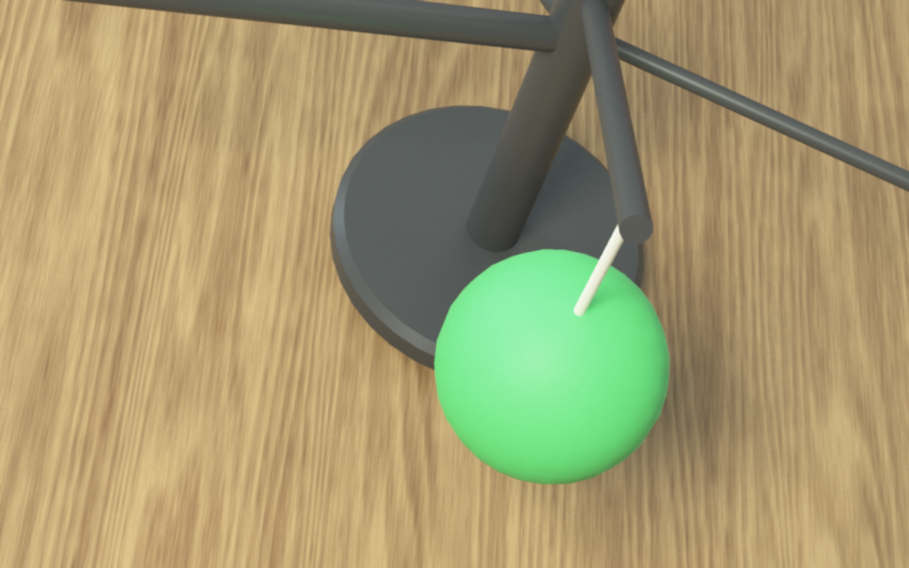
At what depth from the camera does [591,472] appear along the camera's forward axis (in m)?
0.502

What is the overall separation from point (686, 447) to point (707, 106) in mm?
147

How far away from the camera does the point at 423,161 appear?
2.178 ft

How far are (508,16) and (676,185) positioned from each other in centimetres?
16.6

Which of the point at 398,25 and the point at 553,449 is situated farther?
the point at 398,25

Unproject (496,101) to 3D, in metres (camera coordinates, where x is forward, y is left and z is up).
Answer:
(0.703, -0.015, 0.067)

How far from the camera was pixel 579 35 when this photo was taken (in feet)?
1.818

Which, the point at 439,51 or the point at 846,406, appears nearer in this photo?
the point at 846,406

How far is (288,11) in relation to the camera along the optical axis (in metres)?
0.521

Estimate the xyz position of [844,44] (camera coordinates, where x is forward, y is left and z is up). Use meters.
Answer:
(0.756, -0.153, 0.094)

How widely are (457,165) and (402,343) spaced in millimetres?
73

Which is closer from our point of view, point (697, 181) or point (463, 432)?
point (463, 432)

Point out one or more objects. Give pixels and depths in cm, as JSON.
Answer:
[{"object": "ball", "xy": [551, 368], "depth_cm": 48.2}]

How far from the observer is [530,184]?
61.7 cm

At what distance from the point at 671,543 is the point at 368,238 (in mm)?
141

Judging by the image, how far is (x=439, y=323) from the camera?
631mm

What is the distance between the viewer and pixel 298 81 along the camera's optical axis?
688 millimetres

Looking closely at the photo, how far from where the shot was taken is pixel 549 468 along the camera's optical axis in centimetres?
49.5
